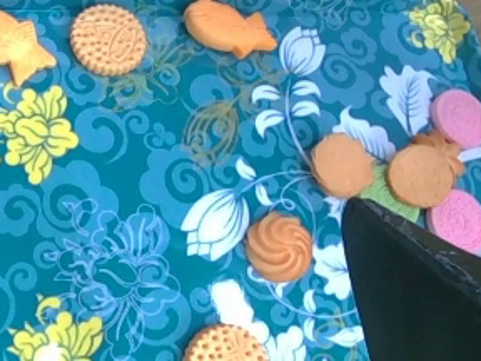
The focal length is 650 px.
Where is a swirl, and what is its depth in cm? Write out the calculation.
Location: (279, 244)
Opposite edges: (254, 223), (305, 273)
Apparent size = sqrt((305 - 254)^2 + (273 - 223)^2) = 71 px
Actual size ≈ 4.1 cm
Depth = focal length * actual size / apparent size = 650 * 4.1 / 71 = 37.5 cm
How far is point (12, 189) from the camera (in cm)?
36.3
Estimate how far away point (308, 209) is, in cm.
40.5
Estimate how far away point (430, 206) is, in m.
0.41
